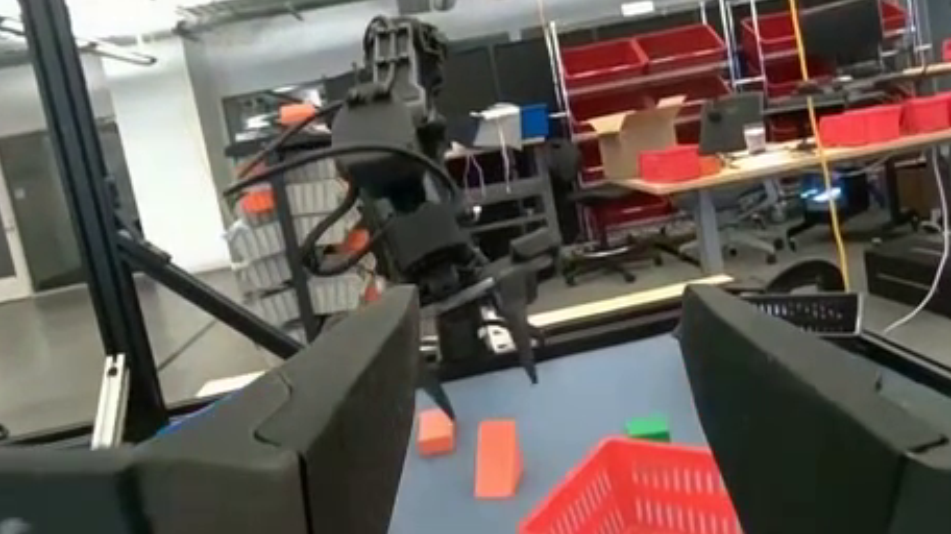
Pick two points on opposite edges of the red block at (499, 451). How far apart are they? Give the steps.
Actual span ≈ 5.6 cm
Edge pixels: (499, 420), (499, 497)
Span in the image = 497 − 420 = 77 px
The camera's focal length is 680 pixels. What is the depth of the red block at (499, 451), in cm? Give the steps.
Depth = focal length × actual span ÷ span in the image = 680 × 5.6 ÷ 77 = 49.5 cm
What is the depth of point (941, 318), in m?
2.626
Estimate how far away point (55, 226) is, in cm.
434.1
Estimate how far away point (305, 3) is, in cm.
466.2
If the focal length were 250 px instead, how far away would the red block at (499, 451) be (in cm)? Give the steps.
Depth = focal length × actual span ÷ span in the image = 250 × 5.6 ÷ 77 = 18.2 cm
